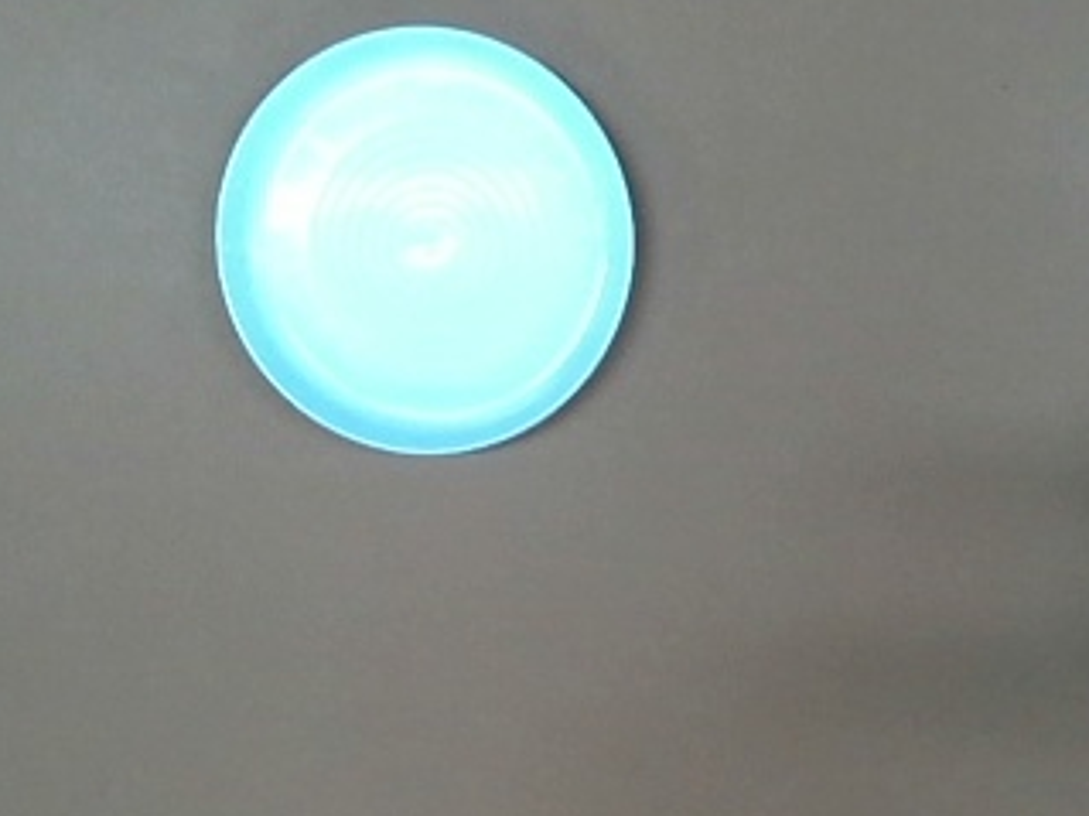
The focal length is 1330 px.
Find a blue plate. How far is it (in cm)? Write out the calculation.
Location: (425, 233)
Edges: (423, 29), (423, 455)
Size in pixels = 455 - 29 = 426 px
Real size ≈ 18.6 cm
Depth = focal length · real size / size in pixels = 1330 · 18.6 / 426 = 58.1 cm
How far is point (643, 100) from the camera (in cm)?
58.6
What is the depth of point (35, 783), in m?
0.645
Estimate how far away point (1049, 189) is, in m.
0.588
